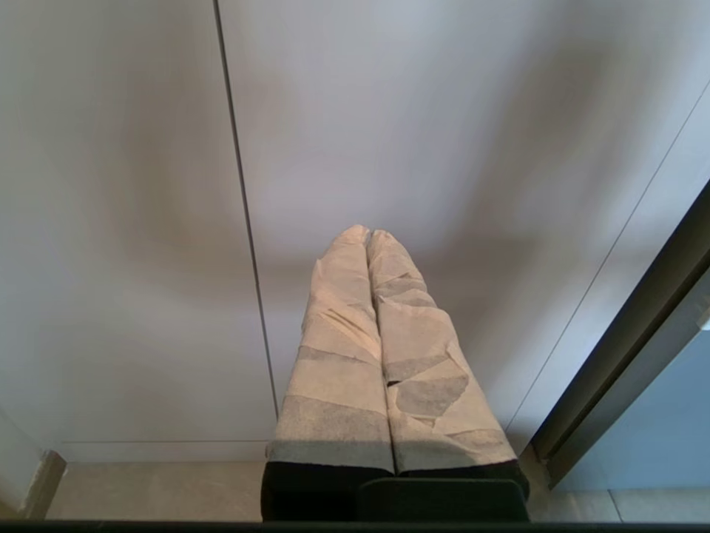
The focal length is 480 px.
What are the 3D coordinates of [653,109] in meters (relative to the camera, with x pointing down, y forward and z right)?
(-0.154, 0.497, 0.292)

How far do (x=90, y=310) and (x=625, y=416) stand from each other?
2.699 feet

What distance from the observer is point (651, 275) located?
69.8 cm

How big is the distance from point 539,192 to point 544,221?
0.151 feet

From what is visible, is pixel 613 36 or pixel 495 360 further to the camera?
pixel 495 360

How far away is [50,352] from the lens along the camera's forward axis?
0.678m

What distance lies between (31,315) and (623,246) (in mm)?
779

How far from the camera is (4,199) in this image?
0.487 meters

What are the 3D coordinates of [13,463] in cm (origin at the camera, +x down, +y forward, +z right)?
(35.1, 80.9, -60.9)

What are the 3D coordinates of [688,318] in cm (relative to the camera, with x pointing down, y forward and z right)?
(6.7, 64.6, 42.5)

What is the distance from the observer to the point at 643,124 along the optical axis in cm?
50.7

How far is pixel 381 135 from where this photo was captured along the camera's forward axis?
0.486 m

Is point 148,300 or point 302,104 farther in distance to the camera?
point 148,300

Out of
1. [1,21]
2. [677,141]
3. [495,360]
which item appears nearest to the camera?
[1,21]

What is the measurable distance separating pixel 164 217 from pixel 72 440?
2.027ft

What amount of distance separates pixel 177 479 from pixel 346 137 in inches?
33.37

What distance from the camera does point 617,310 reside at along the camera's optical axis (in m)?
0.725

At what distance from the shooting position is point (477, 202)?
0.558m

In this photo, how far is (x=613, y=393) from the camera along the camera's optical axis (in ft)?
2.645

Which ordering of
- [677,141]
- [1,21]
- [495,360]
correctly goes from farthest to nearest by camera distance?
[495,360]
[677,141]
[1,21]

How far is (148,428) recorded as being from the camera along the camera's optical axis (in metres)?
0.883

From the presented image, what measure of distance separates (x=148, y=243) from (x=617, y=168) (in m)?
0.533

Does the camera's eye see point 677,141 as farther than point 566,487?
No
